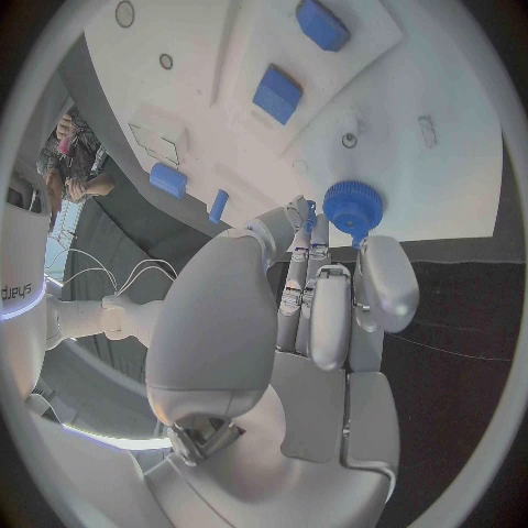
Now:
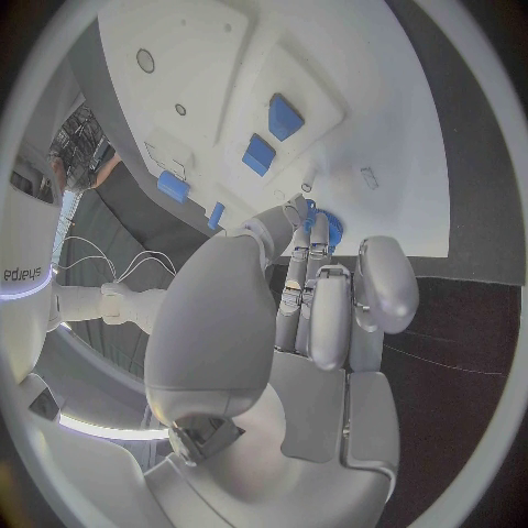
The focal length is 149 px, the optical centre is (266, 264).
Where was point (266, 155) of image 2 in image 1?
[290, 92]
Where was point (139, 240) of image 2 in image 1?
[143, 248]
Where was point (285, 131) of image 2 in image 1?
[328, 34]
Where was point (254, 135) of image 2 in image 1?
[270, 67]
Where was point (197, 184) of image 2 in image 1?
[195, 172]
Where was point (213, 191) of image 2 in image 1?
[214, 177]
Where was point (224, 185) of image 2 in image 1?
[227, 165]
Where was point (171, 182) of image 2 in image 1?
[164, 173]
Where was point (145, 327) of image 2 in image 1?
[146, 341]
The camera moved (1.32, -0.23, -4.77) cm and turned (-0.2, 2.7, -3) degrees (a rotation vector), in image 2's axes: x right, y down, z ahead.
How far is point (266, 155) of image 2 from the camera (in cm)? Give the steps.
Match in image 1: (290, 92)
Lens distortion: too large to triangulate
Estimated depth ~ 10.5 cm
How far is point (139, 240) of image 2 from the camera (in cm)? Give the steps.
Match in image 1: (143, 248)
Lens distortion: too large to triangulate
Estimated depth ~ 92.0 cm
